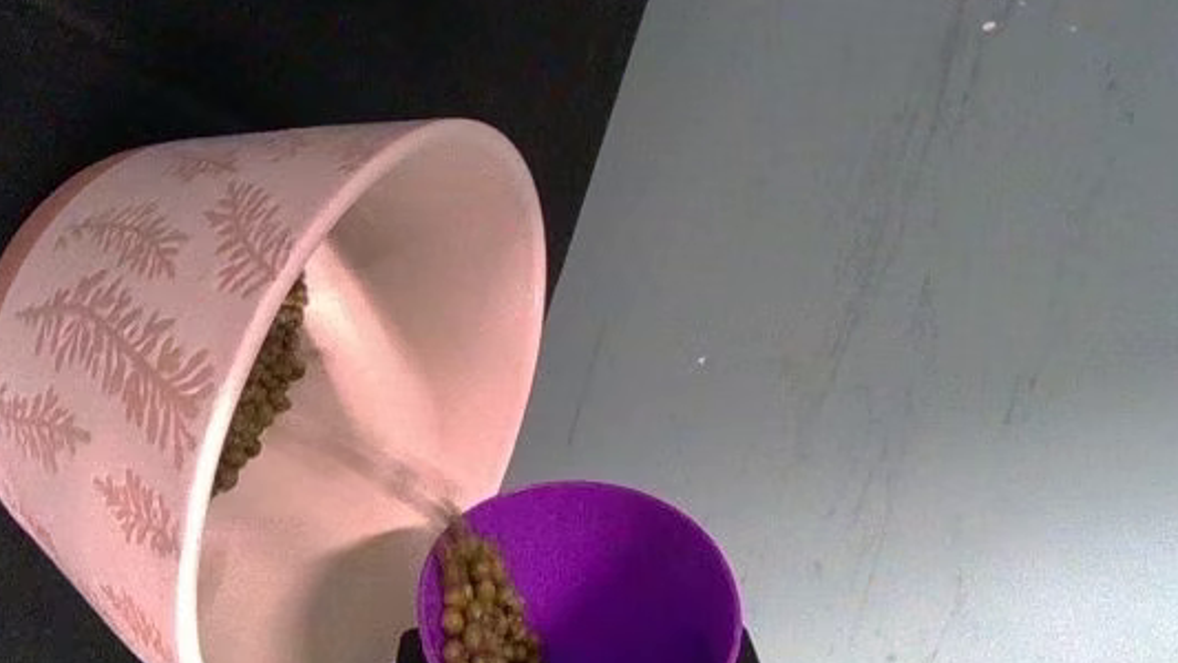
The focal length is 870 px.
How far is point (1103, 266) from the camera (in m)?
0.645
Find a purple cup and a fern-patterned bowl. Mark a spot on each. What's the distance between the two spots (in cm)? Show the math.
Purple cup: pixel (626, 582), depth ≈ 16.3 cm
Fern-patterned bowl: pixel (261, 597), depth ≈ 21.1 cm
Difference in the image plane ≈ 8.4 cm
Depth difference = 21.1 - 16.3 = 4.8 cm
Distance = √(difference in the image plane² + depth difference²) = √(8.4² + 4.8²) = 9.7 cm
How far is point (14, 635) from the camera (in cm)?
20.4
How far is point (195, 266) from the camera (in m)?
0.140
